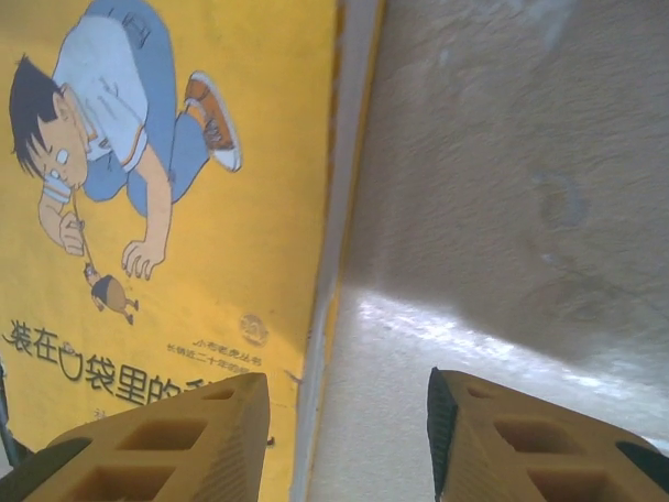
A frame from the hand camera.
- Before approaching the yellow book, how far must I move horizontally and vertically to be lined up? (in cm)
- Left 4.4 cm, up 5.1 cm.
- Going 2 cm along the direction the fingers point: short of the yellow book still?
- Yes.
